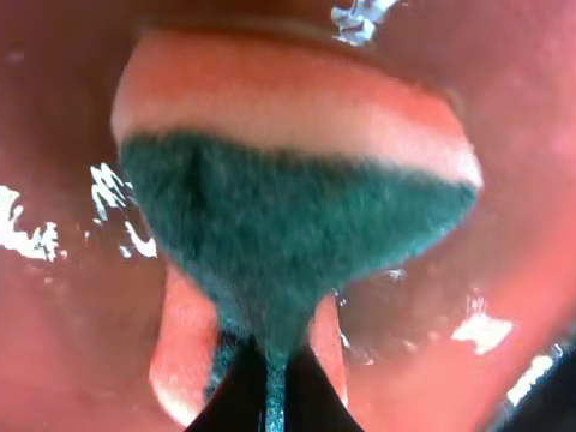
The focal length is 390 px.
How much farther than the pink sponge at [286, 216] is the spot at pixel [48, 364] from the camera in inches? -> 1.6
Of the spot at pixel [499, 239] and the spot at pixel [291, 54], which has the smaller depth? -> spot at pixel [291, 54]
How far back from the lens is the spot at pixel [93, 313] in inches? -> 3.9
what depth is the spot at pixel [240, 85] at
In inches, please. -> 2.6
Range to the spot at pixel [49, 240] in inches? -> 3.5
